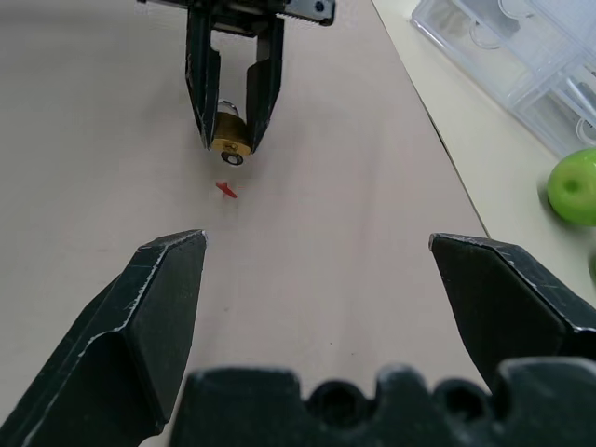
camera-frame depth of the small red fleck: 226 mm.
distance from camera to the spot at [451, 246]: 91 mm.
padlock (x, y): [227, 138]
